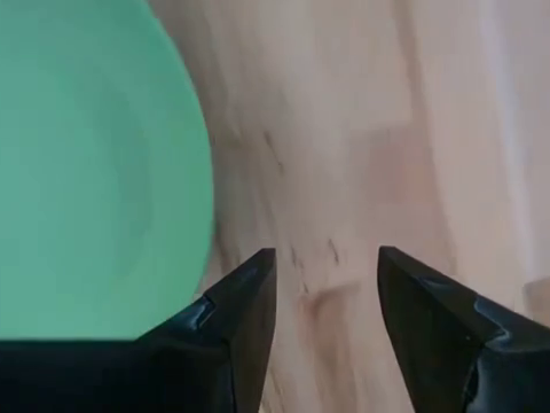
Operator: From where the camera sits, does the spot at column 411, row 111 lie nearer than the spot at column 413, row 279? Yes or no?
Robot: No.
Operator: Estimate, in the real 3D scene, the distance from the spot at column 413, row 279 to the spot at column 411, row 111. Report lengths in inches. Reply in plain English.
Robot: ~5.9 inches
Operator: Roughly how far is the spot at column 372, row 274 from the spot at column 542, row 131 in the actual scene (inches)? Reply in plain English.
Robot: About 5.0 inches.
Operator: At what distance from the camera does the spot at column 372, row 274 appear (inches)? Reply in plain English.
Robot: It's 8.7 inches away.
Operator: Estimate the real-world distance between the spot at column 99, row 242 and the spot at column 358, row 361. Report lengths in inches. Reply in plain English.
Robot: Roughly 6.7 inches in a straight line.
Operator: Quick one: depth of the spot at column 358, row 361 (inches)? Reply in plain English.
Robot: Roughly 9.1 inches.
